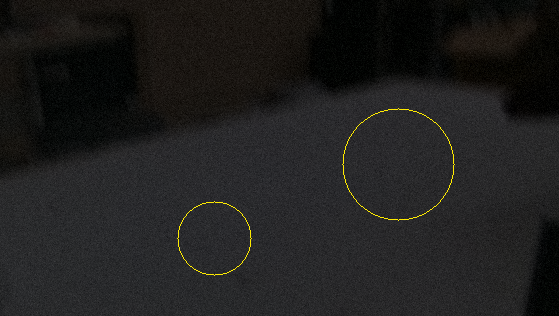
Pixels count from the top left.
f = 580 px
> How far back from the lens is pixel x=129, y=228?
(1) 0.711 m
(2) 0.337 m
(2) 0.337 m
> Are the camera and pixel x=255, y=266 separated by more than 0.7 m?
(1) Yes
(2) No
(2) No
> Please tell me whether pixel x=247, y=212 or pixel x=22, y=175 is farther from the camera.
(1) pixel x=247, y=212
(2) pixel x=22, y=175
(2) pixel x=22, y=175
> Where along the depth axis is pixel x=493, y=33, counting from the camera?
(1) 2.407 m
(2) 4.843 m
(1) 2.407 m
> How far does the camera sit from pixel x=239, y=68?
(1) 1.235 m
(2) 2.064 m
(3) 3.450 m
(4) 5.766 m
(3) 3.450 m
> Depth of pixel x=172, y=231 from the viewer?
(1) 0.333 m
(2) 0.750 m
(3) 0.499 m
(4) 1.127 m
(1) 0.333 m
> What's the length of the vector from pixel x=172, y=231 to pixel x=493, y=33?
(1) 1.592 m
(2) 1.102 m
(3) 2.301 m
(3) 2.301 m
